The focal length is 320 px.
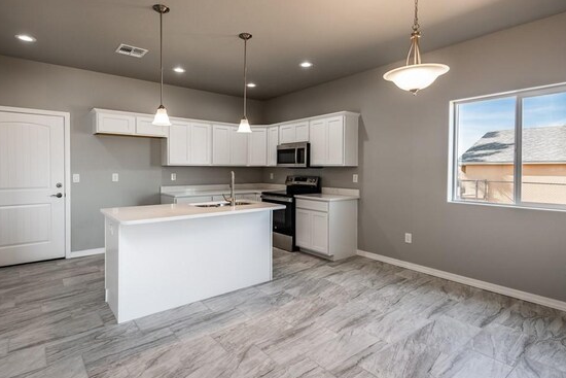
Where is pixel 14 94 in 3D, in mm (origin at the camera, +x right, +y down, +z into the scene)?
(-3418, -1207, 3940)

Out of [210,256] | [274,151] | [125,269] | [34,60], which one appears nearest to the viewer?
[125,269]

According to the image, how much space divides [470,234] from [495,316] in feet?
3.31

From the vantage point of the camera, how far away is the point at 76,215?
14.6 feet

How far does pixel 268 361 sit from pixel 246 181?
4.43m

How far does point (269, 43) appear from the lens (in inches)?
142

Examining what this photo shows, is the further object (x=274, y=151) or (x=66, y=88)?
(x=274, y=151)

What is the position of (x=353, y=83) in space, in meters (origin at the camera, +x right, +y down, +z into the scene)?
(1.04, -1.57, 4.85)

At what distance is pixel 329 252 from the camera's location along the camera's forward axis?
176 inches

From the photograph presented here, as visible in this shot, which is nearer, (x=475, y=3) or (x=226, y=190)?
(x=475, y=3)

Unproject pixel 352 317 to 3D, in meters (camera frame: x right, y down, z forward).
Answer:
(0.60, 1.13, 2.87)

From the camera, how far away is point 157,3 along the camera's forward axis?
2.68 m

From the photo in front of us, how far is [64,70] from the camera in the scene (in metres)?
4.27

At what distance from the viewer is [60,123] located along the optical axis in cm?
425

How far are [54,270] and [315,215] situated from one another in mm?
3460

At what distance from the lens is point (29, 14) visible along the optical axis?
2.83 metres

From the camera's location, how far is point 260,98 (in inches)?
254

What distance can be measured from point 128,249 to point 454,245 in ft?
11.5

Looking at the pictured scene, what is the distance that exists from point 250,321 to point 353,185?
2807 mm

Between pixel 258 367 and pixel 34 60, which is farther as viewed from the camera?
pixel 34 60

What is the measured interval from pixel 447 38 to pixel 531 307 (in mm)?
2820

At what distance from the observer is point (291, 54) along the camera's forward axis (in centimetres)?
393

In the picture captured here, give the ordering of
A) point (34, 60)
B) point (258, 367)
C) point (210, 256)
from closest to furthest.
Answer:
point (258, 367) → point (210, 256) → point (34, 60)
